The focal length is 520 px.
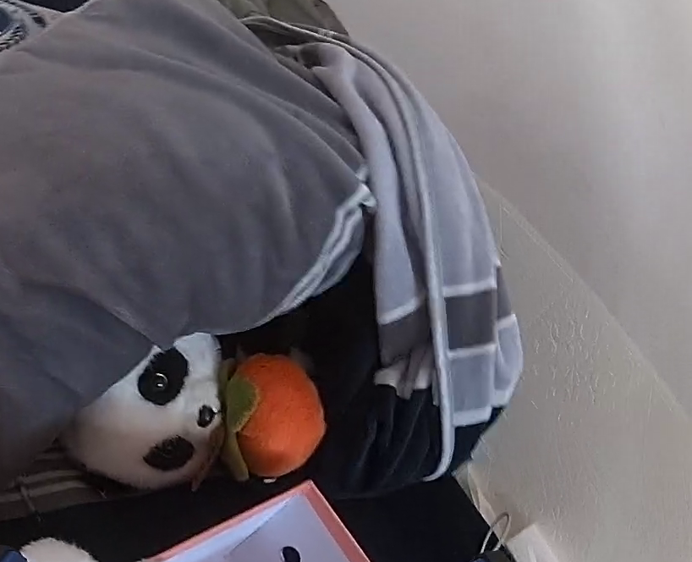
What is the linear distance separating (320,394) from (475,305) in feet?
0.483

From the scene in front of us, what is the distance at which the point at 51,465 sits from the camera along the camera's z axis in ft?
1.163

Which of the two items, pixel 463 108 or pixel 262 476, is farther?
pixel 463 108

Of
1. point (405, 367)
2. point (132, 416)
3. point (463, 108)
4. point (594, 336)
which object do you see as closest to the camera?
point (132, 416)

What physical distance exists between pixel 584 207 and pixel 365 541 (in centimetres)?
57.7

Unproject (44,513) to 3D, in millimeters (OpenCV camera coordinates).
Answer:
(-228, 171, 320)

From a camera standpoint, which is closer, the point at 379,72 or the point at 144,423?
the point at 144,423

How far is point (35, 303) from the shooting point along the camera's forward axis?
0.230m

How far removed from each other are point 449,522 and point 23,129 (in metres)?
0.667

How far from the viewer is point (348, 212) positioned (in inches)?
14.25

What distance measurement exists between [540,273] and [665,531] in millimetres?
437

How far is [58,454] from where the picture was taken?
36.7cm

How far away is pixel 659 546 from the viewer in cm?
61.4

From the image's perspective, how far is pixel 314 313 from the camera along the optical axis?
0.438 meters

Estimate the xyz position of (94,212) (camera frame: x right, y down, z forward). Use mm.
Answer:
(-126, -40, 247)

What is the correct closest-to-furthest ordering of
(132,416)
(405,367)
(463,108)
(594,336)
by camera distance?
1. (132,416)
2. (405,367)
3. (594,336)
4. (463,108)

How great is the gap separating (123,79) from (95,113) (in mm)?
47

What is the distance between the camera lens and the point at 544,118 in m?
0.790

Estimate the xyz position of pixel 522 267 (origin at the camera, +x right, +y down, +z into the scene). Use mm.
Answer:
(279, -32, 798)

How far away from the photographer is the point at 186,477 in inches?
16.01

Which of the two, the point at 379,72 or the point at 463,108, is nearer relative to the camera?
the point at 379,72

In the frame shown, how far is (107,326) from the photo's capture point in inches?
10.30

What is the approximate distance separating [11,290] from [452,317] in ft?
1.001
